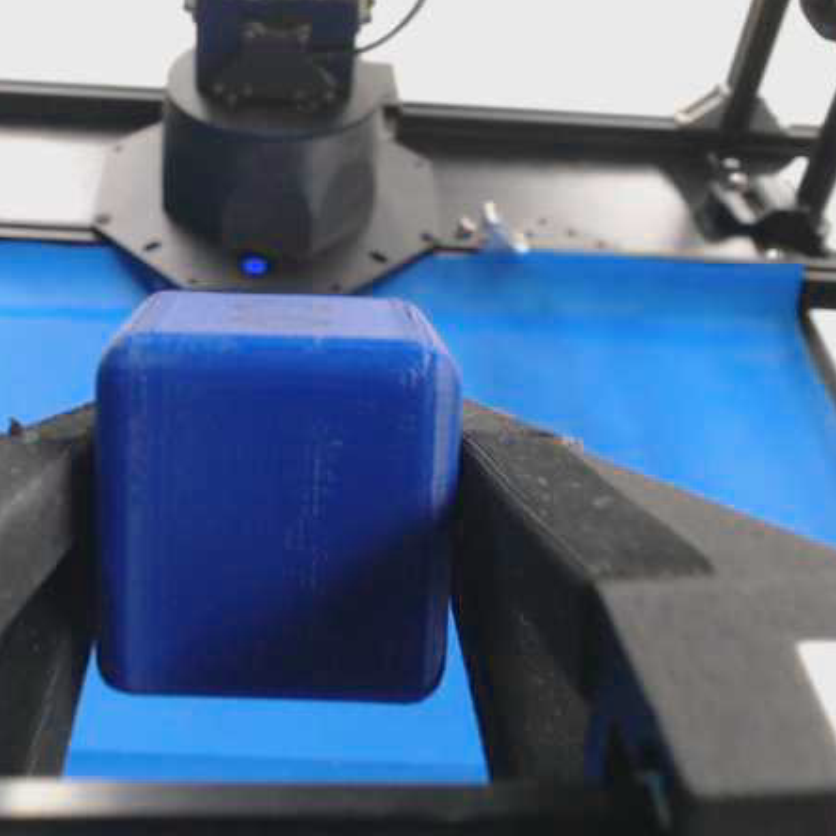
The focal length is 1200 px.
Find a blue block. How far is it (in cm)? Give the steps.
Position in the image: (277, 499)
Edges: (95, 490), (450, 503)
Size in pixels = √((450 − 95)² + (503 − 490)²) = 355 px
Actual size ≈ 3.8 cm
Depth = focal length × actual size / size in pixels = 1200 × 3.8 / 355 = 12.8 cm
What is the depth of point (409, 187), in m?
0.707
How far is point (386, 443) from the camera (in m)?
0.125
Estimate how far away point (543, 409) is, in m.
0.608
